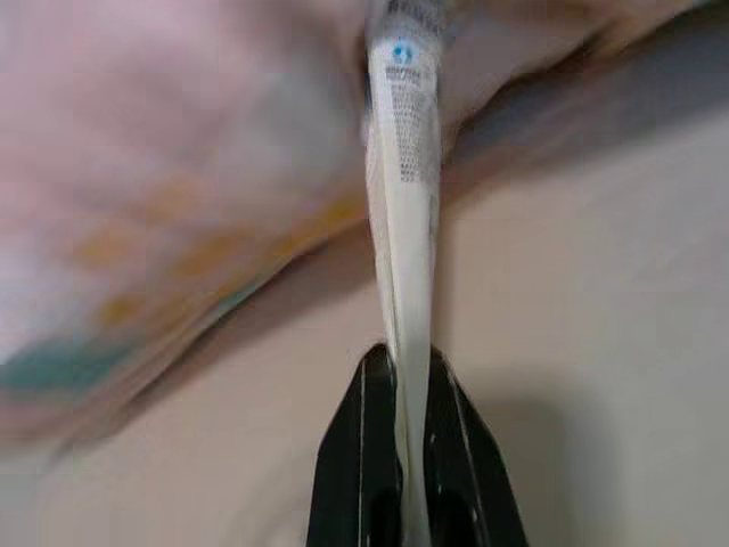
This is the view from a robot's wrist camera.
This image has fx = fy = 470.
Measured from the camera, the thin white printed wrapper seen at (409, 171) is 10.5 centimeters away.
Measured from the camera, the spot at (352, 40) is 11.3 centimeters away.
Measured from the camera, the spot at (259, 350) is 22.7 centimeters away.
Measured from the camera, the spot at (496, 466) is 7.2 centimeters away.
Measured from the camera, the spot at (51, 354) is 18.3 centimeters away.
